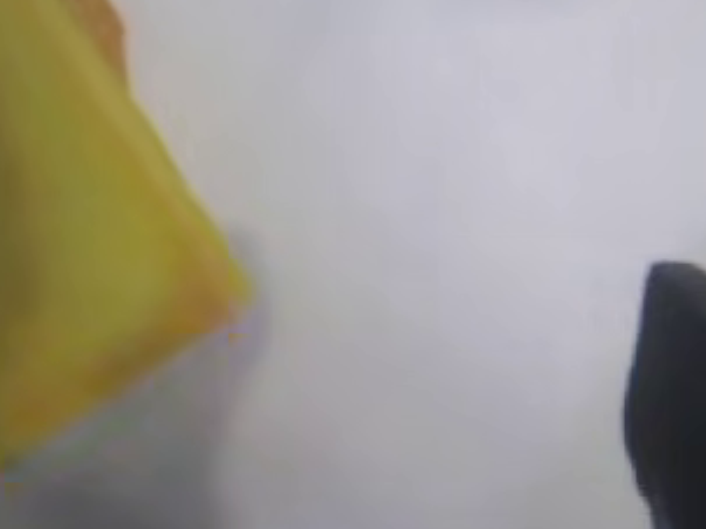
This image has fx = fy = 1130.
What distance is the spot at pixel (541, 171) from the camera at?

Approximately 8.3 in

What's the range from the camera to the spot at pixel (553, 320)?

Approximately 8.5 in

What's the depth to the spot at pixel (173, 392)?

Approximately 8.2 in

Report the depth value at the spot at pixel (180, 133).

Approximately 8.0 in

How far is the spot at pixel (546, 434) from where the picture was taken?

Approximately 8.6 in

